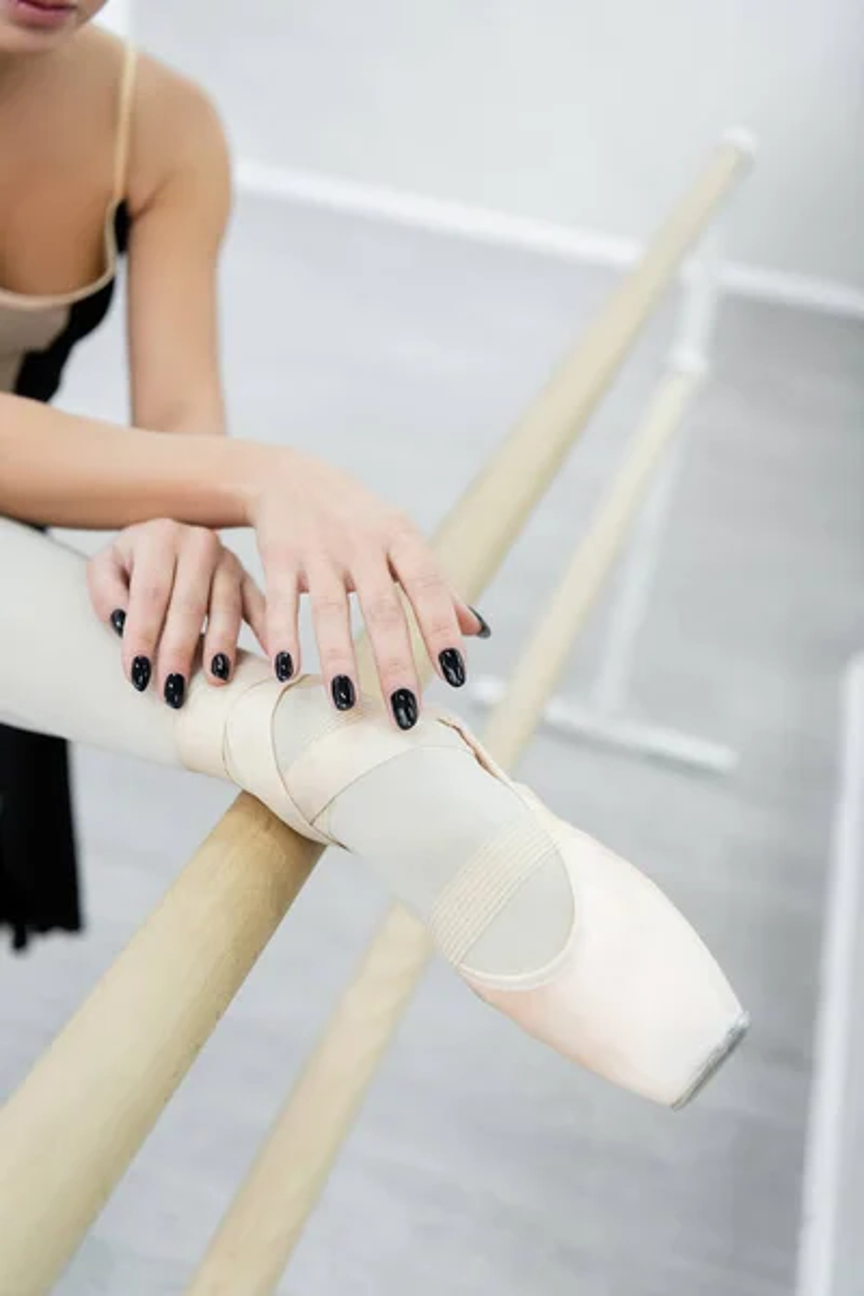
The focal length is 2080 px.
Question: need width of the pointe shoe
Tell me briefly.
Answer: 7.6 cm

